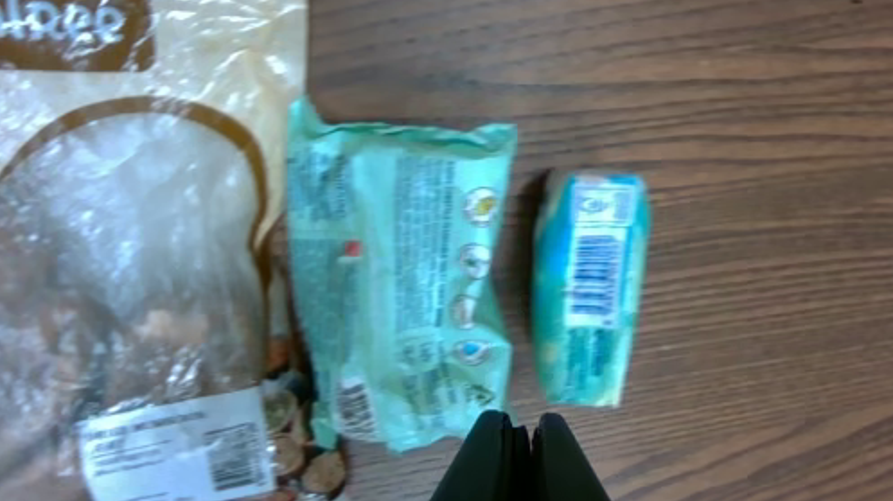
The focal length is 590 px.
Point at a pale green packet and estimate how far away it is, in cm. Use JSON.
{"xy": [396, 187], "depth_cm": 18.0}
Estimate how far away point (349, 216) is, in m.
0.180
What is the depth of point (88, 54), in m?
0.168
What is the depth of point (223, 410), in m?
0.179
